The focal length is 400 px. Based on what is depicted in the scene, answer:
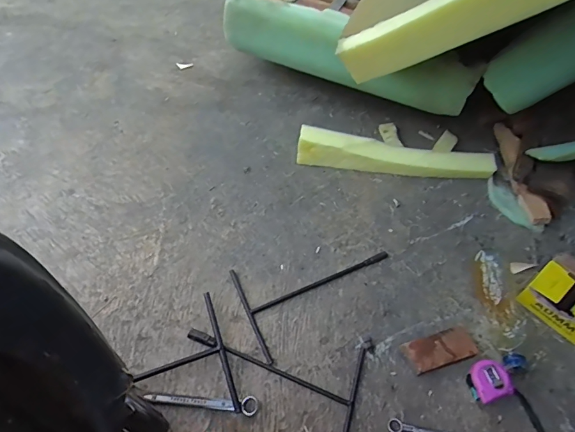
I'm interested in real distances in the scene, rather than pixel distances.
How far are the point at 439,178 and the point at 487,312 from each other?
310 millimetres

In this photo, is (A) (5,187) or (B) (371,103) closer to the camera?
(A) (5,187)

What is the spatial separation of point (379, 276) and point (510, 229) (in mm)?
299

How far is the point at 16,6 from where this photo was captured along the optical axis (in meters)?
1.23

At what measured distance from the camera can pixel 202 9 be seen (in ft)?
4.12

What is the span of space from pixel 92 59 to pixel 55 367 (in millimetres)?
994

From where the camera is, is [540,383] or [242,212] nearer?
[540,383]

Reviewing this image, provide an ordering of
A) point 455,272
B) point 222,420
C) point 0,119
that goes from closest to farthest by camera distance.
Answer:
1. point 222,420
2. point 455,272
3. point 0,119

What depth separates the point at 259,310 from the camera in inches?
27.42

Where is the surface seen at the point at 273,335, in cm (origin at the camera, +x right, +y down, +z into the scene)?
(-2.3, 20.0, 67.3)

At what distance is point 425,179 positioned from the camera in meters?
0.88

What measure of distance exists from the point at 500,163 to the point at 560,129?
0.16 m

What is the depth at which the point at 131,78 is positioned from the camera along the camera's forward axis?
1.03 meters

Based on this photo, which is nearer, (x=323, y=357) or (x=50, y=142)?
(x=323, y=357)

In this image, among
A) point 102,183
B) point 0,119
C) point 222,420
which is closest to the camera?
point 222,420

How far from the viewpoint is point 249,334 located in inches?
26.64

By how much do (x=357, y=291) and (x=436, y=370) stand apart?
0.586 feet

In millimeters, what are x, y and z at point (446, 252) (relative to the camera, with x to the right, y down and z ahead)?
(307, 71, 779)

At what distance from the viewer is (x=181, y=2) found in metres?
1.27

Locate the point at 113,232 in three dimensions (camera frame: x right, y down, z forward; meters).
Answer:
(-0.337, 0.032, 0.781)

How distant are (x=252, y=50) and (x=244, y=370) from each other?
710 millimetres

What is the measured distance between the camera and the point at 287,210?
0.82 m

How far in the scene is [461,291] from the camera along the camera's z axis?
2.411 ft
